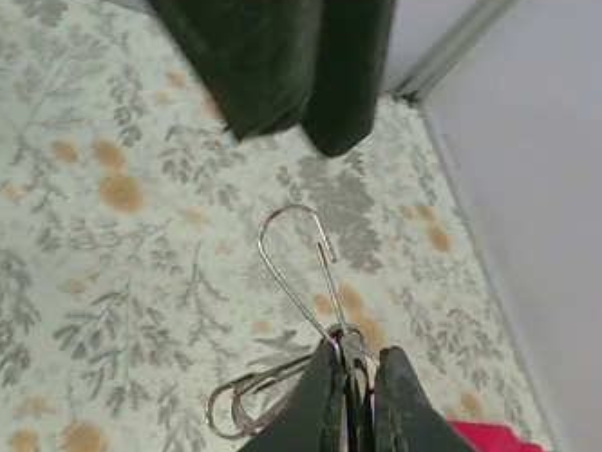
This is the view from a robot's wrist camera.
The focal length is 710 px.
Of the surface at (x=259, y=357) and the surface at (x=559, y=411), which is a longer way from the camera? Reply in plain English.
The surface at (x=559, y=411), it's more distant.
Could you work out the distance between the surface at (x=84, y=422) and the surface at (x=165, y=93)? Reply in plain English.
14 inches
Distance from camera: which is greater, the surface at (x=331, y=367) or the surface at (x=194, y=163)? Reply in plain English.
Probably the surface at (x=194, y=163).
